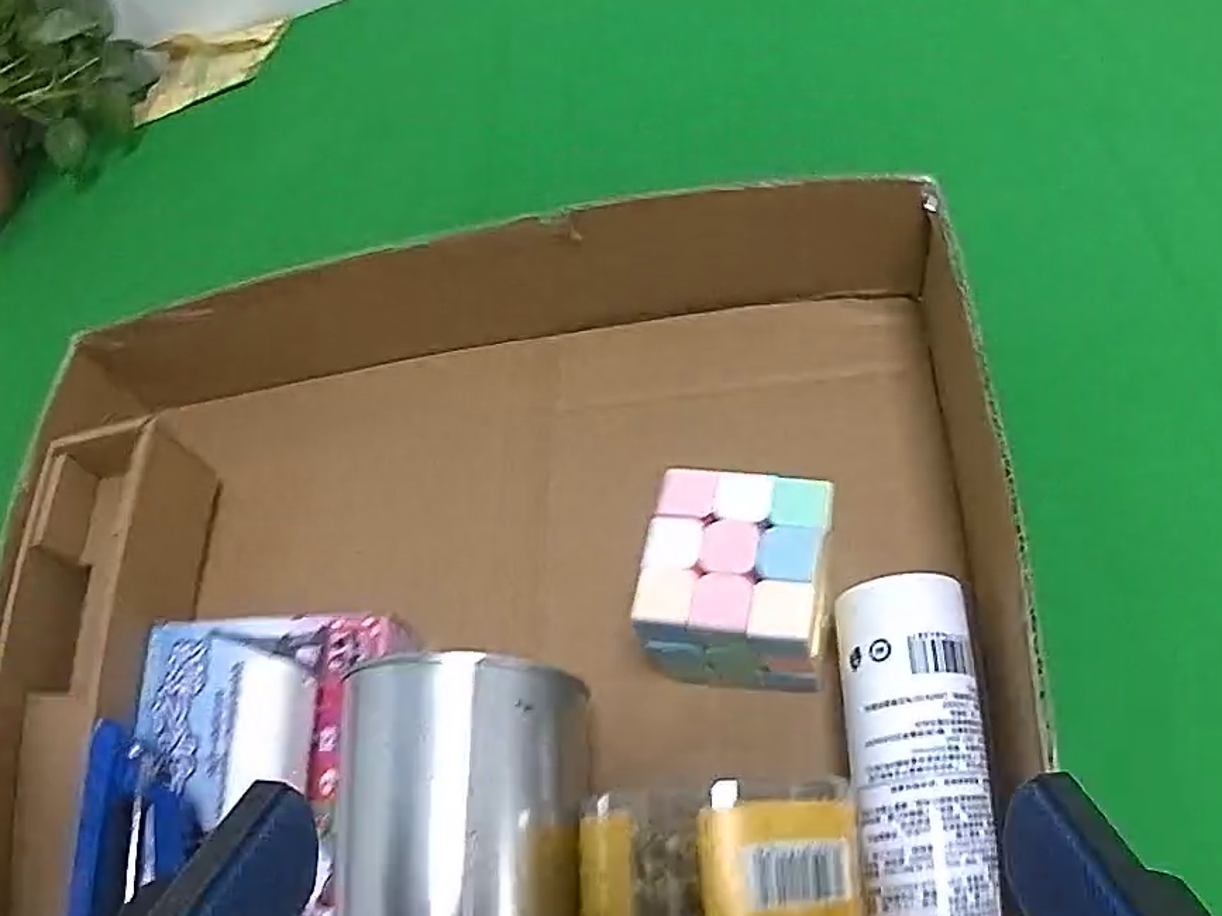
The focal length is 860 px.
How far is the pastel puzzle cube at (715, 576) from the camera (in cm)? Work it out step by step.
True size ≈ 6.0 cm
Endpoints: (639, 570), (824, 586)
Apparent size = √((824 − 639)² + (586 − 570)²) = 186 px
Depth = focal length × true size ÷ apparent size = 860 × 6.0 ÷ 186 = 27.7 cm
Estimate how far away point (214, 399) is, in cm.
45.1
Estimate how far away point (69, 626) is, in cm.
37.3
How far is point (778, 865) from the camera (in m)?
0.213
